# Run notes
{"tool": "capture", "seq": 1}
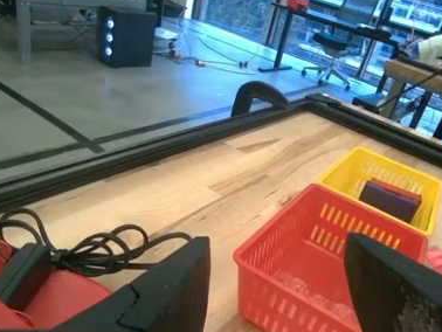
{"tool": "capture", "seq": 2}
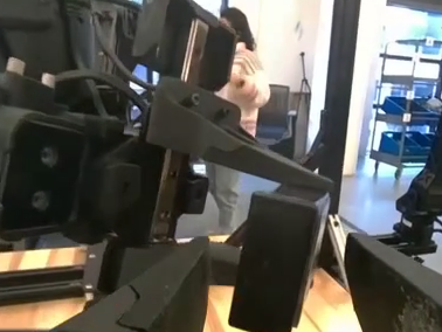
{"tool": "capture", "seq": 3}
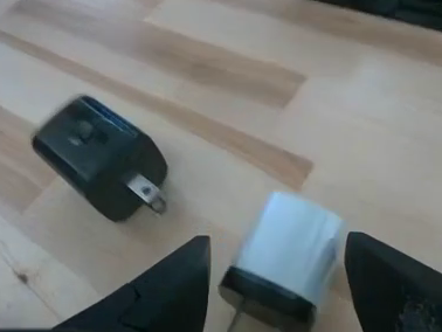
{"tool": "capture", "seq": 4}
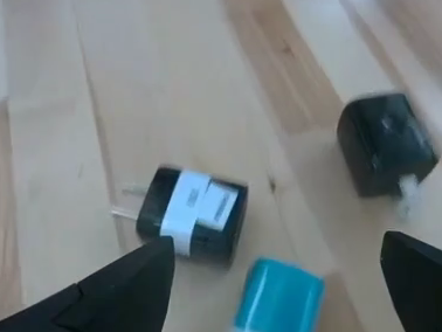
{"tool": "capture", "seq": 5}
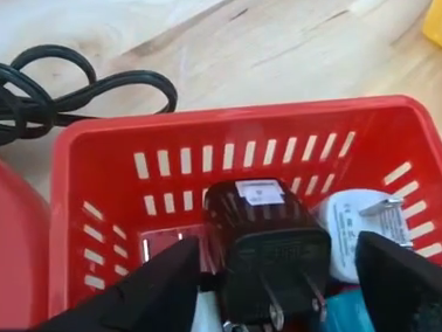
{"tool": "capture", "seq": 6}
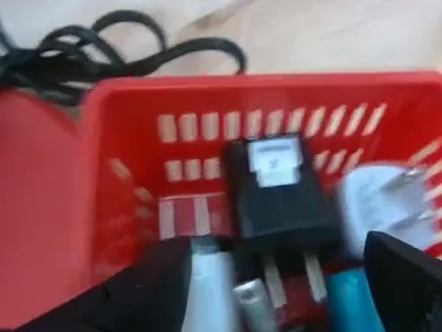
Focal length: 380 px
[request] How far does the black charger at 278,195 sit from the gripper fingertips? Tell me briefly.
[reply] 1.6 centimetres away.
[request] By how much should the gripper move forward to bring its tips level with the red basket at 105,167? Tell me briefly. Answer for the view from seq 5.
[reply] 1.0 centimetres in the pointing direction.
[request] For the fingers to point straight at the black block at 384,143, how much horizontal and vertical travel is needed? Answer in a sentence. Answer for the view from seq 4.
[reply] The offset is 5.0 centimetres right and 1.4 centimetres up.
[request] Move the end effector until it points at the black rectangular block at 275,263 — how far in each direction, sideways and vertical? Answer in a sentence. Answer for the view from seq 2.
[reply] Slide 0.2 centimetres left and 0.6 centimetres down.
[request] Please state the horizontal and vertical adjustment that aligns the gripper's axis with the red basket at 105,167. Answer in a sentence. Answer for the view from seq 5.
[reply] Translate 5.2 centimetres left and 2.1 centimetres up.
